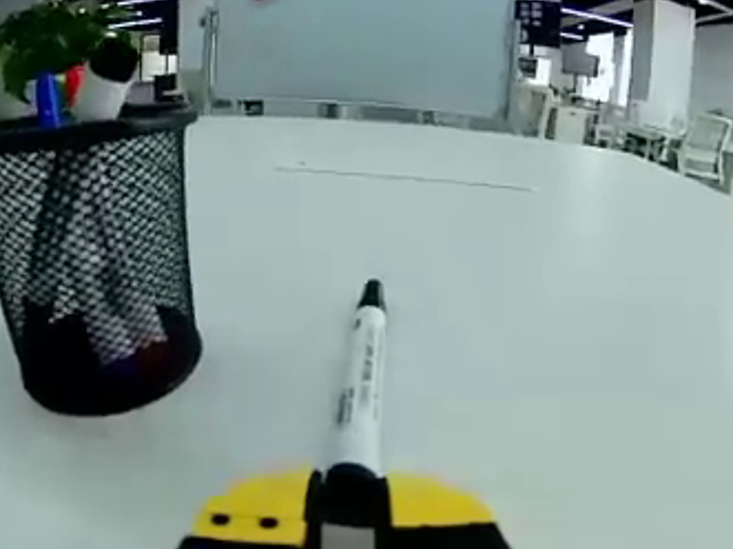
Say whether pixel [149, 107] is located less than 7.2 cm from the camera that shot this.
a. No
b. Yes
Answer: a
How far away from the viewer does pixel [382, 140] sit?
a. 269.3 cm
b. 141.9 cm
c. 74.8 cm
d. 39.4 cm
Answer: c
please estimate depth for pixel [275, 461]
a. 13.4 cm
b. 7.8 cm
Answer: a
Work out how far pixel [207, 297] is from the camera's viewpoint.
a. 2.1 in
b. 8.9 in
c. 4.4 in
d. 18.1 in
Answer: b
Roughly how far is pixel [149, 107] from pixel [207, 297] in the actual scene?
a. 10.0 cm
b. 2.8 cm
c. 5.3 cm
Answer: a
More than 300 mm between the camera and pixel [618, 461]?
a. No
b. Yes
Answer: a
